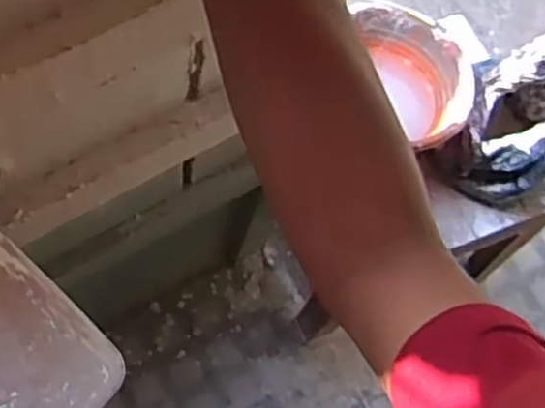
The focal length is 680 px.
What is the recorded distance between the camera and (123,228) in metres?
1.083

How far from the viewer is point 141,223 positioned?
108.8 cm

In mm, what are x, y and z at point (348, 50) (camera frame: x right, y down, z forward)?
(31, -67, 317)

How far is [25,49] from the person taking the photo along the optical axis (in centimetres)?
55.6

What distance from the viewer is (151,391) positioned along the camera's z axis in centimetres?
150.8

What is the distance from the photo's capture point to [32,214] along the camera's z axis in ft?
2.597

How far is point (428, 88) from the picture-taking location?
1.264 metres

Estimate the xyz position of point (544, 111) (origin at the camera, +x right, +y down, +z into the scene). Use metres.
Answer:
(0.472, -0.159, 1.320)

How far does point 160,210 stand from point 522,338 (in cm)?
83.6

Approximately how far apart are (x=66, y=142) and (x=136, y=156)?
0.298 ft

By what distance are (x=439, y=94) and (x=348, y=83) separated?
38.54 inches

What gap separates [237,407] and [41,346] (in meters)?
1.181

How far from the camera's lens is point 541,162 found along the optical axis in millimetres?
1250

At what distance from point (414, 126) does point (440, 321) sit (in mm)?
1026

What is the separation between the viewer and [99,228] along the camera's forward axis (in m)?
1.067

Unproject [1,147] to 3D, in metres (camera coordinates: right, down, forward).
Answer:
(-0.301, -0.064, 0.723)

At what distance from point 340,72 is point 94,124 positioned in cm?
56.0

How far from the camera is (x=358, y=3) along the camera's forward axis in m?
1.281
